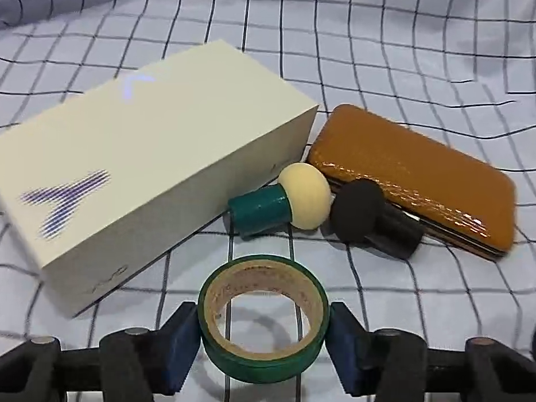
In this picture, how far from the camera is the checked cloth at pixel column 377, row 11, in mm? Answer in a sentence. Looking through the camera, the checked cloth at pixel column 377, row 11 is about 389 mm away.
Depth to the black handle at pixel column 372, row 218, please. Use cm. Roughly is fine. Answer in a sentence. From where the picture was taken, the black handle at pixel column 372, row 218 is about 23 cm away.
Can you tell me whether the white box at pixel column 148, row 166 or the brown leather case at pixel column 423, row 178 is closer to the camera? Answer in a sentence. Weighing the white box at pixel column 148, row 166 against the brown leather case at pixel column 423, row 178 for camera distance, the nearer is the white box.
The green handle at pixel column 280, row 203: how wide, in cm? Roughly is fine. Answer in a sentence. The green handle at pixel column 280, row 203 has a width of 3 cm.
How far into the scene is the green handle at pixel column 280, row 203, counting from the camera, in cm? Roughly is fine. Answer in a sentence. Looking through the camera, the green handle at pixel column 280, row 203 is about 23 cm away.
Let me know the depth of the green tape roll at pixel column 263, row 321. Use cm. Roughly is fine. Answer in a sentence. From the viewpoint of this photo, the green tape roll at pixel column 263, row 321 is 20 cm away.
